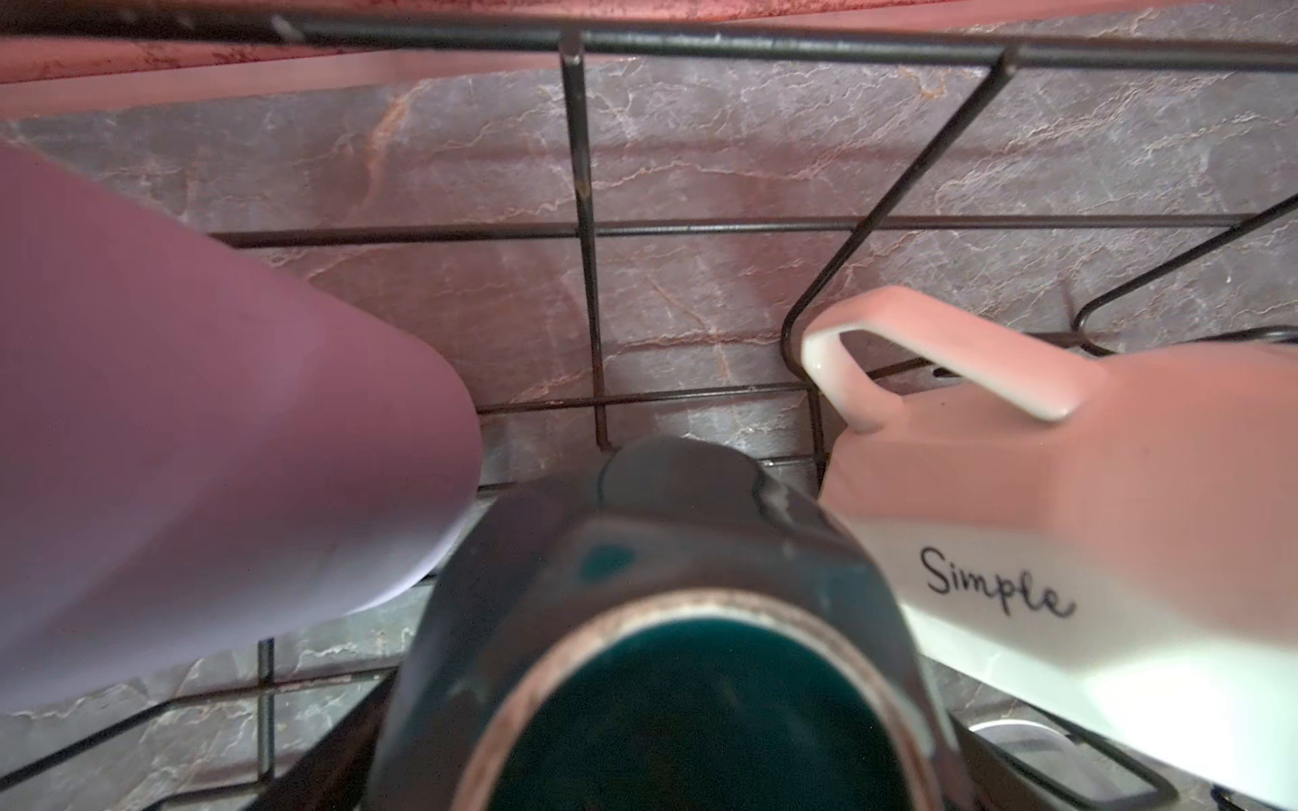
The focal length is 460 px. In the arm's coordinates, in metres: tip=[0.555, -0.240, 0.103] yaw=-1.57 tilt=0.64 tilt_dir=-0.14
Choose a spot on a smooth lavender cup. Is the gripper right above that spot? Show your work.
Smooth lavender cup: pixel (210, 457)
Going straight down, the gripper lands at: (616, 580)
Error right in the picture ~ -0.060 m
Error up in the picture ~ 0.039 m
Picture right, in the arm's axes = (cos(yaw), sin(yaw)) = (cos(-1.57), sin(-1.57)) = (0.001, -1.000)
Picture up, in the arm's axes = (-sin(yaw), cos(yaw)) = (1.000, 0.001)
Move = error right * picture right + error up * picture up = -0.060 * (0.001, -1.000) + 0.039 * (1.000, 0.001) = (0.039, 0.060) m
Goal = tip + move = (0.555, -0.240) + (0.039, 0.060) = (0.594, -0.180) m
Length of the move = sqrt(0.039**2 + 0.060**2) = 0.072 m
Lined up (within 0.02 m)? 0.072 >= 0.02, so no
